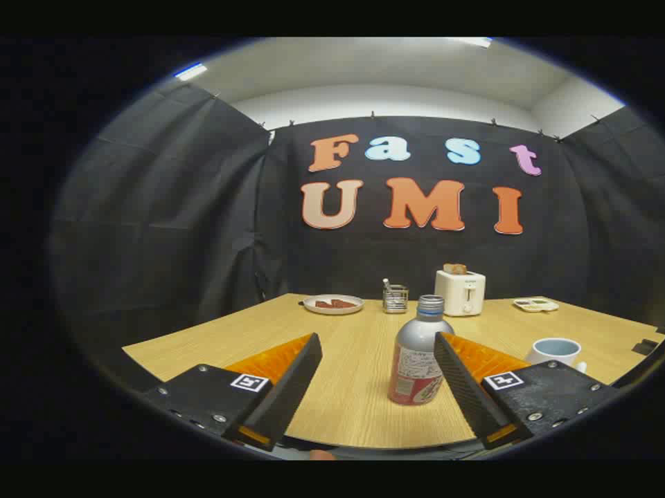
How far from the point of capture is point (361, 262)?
0.851 m

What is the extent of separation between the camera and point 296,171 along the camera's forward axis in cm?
94.1

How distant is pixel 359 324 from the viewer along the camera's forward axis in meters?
0.557

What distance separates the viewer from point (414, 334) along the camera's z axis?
7.67 inches

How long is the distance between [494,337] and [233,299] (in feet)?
3.042

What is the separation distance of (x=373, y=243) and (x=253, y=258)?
20.41 inches

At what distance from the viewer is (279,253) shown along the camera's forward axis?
0.947 meters

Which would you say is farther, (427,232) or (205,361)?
(427,232)

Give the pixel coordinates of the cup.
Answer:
[555,351]

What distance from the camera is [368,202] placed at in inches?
33.15

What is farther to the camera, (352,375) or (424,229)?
(424,229)

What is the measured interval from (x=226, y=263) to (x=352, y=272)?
20.28 inches

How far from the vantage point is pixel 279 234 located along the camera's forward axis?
3.116 feet

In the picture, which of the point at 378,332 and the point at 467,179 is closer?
the point at 378,332

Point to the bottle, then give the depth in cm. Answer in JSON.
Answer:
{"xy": [419, 360], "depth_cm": 18.4}

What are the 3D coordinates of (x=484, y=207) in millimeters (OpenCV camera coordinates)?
(564, -189, 705)

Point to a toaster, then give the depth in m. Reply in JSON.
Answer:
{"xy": [460, 292], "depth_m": 0.538}

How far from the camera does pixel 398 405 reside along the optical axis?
0.205 m

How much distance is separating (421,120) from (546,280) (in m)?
0.949

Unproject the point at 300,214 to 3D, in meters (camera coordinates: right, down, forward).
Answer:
(-0.137, -0.163, 0.931)
